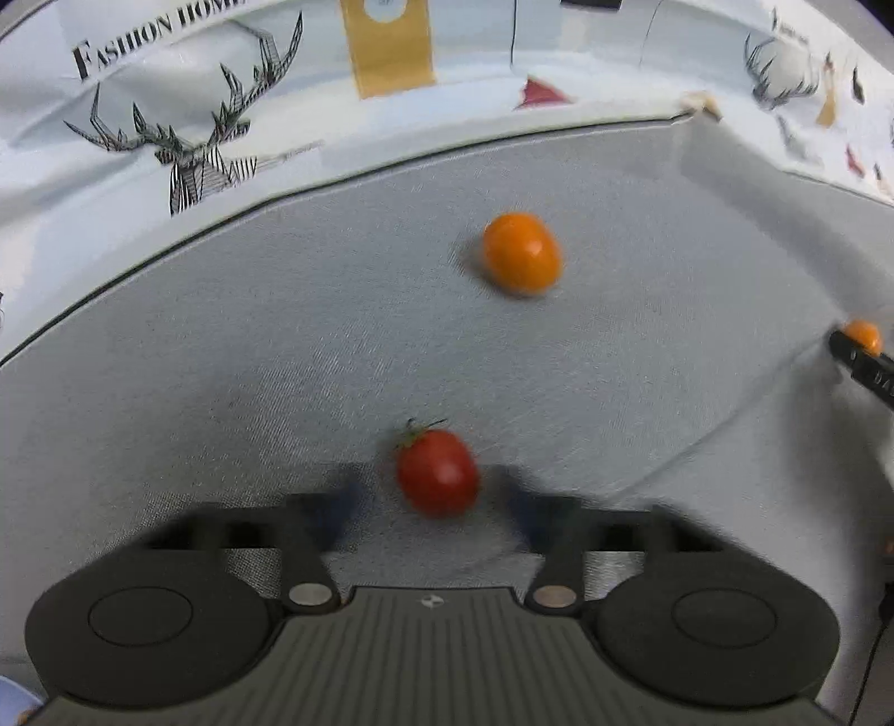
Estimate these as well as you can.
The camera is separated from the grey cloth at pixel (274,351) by 16.3 centimeters.
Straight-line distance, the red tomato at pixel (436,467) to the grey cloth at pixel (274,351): 8.5 centimeters.
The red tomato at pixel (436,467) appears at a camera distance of 12.8 centimeters.
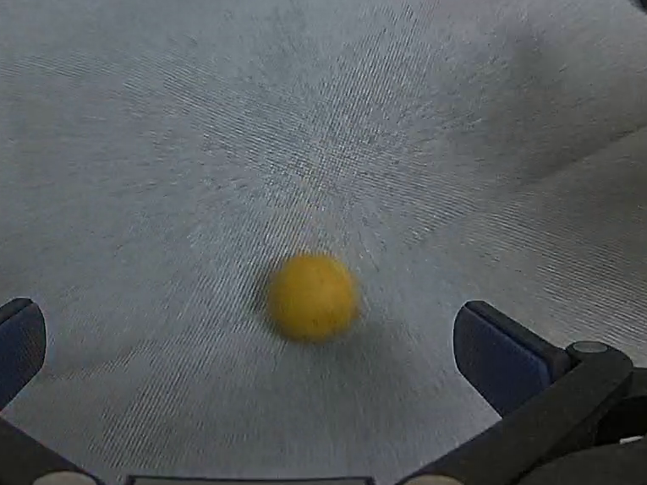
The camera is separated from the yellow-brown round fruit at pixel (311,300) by 17.2 centimeters.
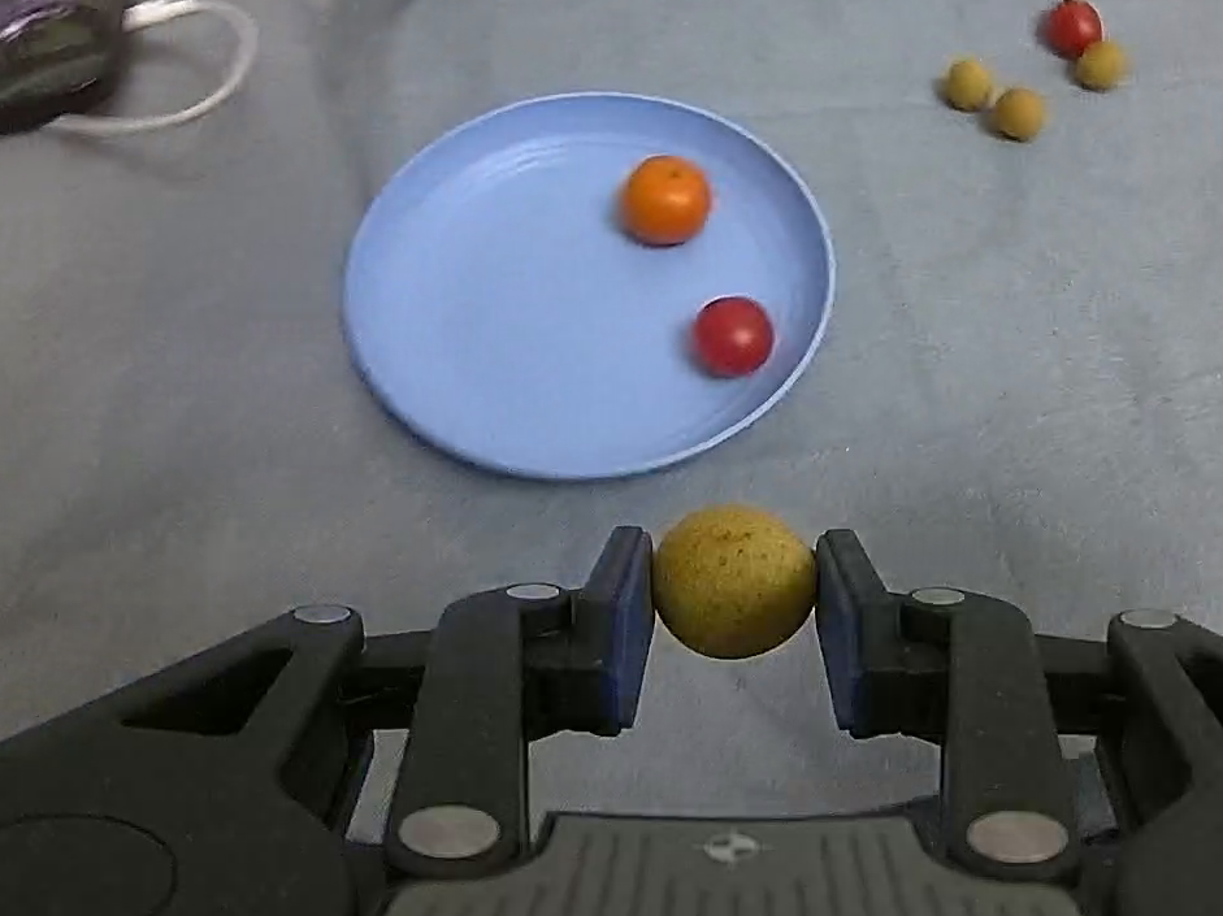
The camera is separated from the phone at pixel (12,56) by 24.3 centimeters.
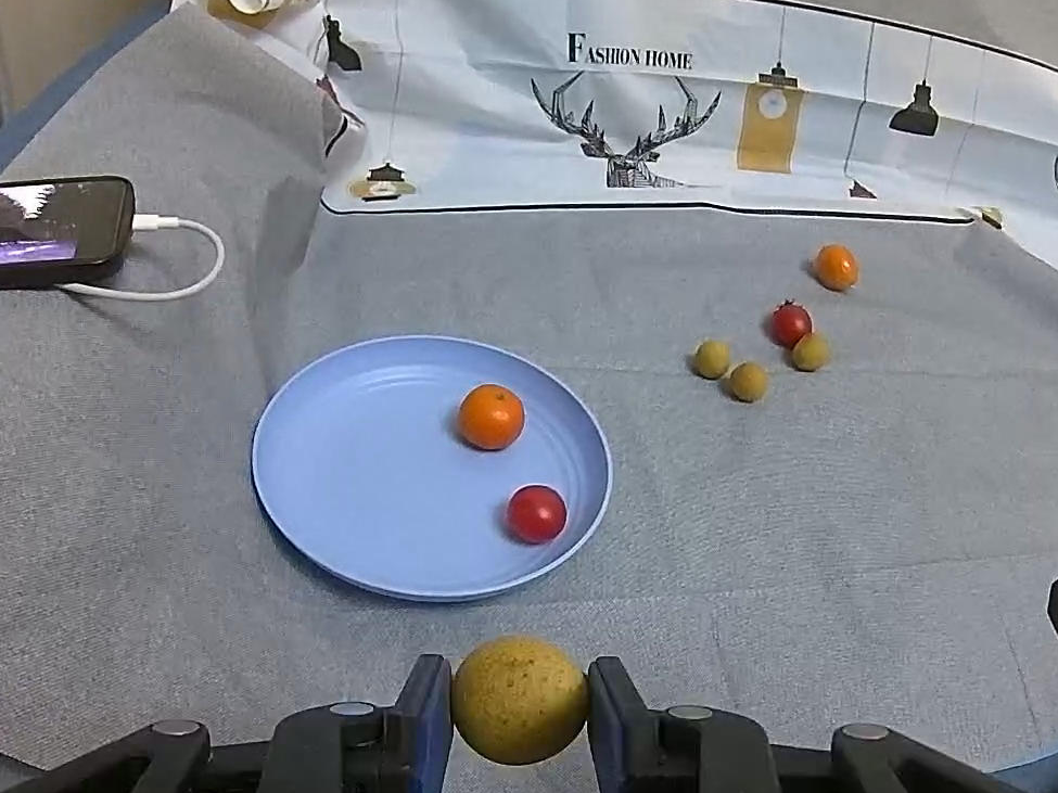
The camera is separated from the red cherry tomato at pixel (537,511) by 41.9 centimeters.
